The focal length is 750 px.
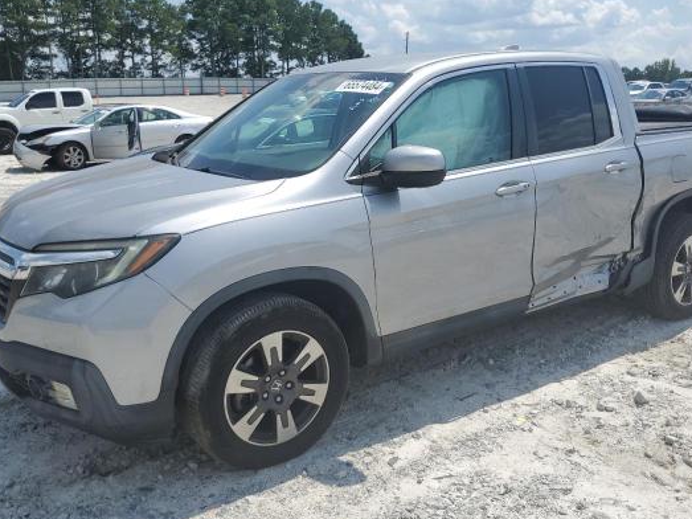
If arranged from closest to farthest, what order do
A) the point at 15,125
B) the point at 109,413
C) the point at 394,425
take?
the point at 109,413 < the point at 394,425 < the point at 15,125

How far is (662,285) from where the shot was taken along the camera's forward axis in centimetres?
495

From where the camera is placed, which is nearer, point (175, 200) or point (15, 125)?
point (175, 200)

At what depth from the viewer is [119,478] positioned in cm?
342

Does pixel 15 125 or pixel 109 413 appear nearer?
pixel 109 413

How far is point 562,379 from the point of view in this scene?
14.3 ft

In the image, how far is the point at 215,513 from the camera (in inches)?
124

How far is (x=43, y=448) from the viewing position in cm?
369

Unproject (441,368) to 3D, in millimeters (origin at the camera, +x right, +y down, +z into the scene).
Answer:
(577, 660, 4524)

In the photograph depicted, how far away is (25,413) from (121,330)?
147cm

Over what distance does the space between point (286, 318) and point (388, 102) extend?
3.92 feet

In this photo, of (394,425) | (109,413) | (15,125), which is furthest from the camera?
(15,125)

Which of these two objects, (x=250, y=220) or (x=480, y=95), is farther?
(x=480, y=95)

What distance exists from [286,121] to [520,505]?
224 centimetres

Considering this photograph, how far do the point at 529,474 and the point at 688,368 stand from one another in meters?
1.68

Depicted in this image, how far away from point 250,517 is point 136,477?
643 millimetres

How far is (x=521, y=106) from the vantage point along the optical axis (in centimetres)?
413

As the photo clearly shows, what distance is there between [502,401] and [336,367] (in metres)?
1.10

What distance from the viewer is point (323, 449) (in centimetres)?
361

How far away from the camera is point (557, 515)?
10.0ft

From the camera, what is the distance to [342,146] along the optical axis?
3.56 m

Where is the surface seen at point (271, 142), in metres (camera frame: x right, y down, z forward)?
(-0.39, -0.61, 3.90)

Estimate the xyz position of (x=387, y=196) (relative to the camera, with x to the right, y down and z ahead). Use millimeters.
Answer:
(194, -298, 3525)
